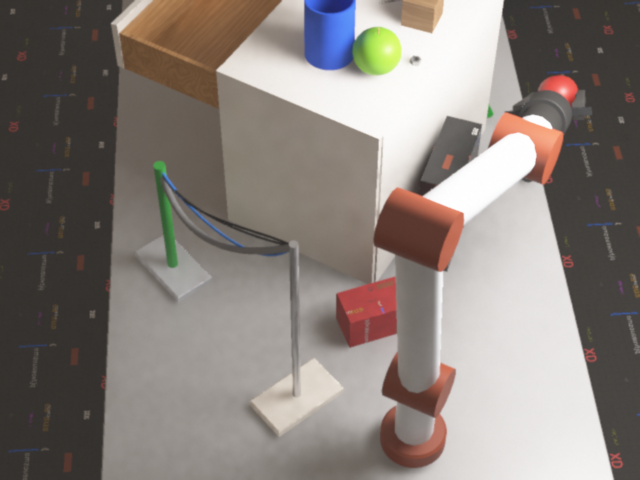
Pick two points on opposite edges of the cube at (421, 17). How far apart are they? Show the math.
Real size ≈ 6.2 cm
Edges: (402, 17), (441, 17)
Size in pixels = 441 - 402 = 39 px
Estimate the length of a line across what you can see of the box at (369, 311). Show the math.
Real size ≈ 9.0 cm
Edges: (362, 286), (377, 339)
Size in pixels = √((377 - 362)² + (339 - 286)²) = 55 px
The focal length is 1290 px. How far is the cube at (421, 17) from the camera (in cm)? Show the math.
Depth = focal length × real size / size in pixels = 1290 × 6.2 / 39 = 205.1 cm
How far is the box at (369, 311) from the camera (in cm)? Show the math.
Depth = focal length × real size / size in pixels = 1290 × 9.0 / 55 = 211.1 cm
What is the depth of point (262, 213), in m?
2.200
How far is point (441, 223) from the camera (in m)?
1.478
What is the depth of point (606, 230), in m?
3.139
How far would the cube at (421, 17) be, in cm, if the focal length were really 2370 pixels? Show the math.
Depth = focal length × real size / size in pixels = 2370 × 6.2 / 39 = 376.8 cm
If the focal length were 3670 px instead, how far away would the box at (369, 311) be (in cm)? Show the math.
Depth = focal length × real size / size in pixels = 3670 × 9.0 / 55 = 600.5 cm
